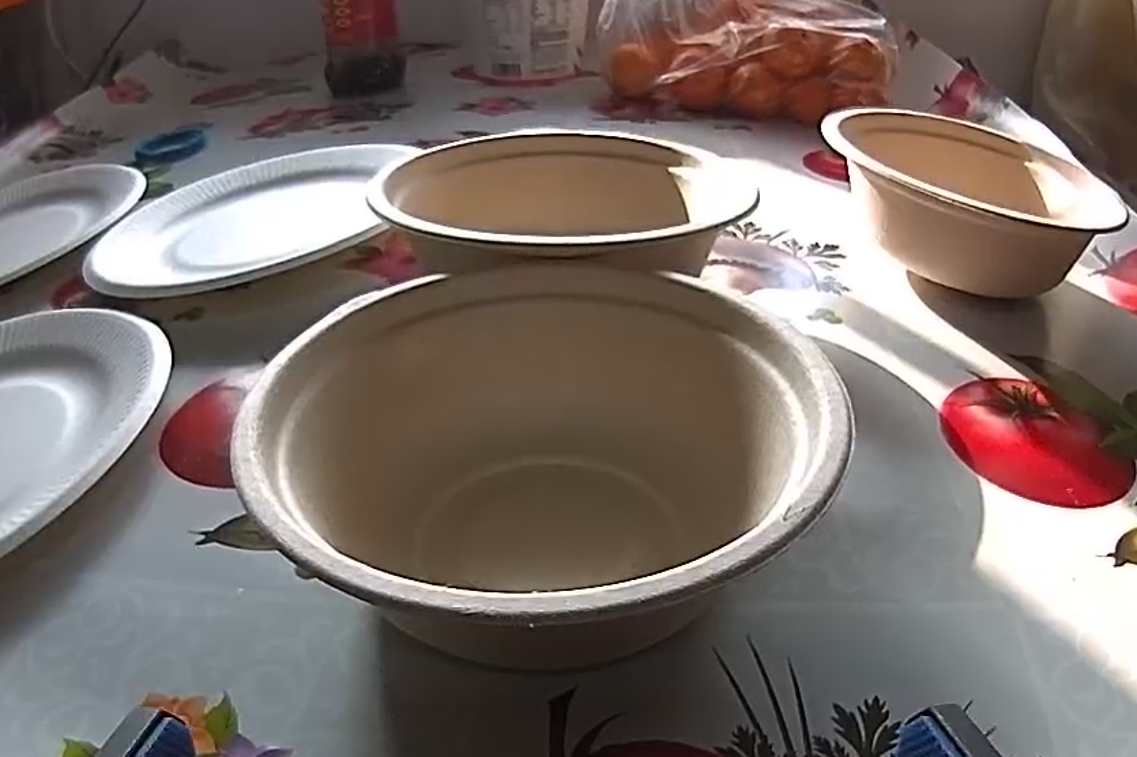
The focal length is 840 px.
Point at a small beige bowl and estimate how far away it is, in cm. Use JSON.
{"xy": [538, 464], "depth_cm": 22.7}
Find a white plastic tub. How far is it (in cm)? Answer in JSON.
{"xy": [523, 17], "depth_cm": 55.6}
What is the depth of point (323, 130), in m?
0.517
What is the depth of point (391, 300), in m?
0.215
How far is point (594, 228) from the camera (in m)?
0.319
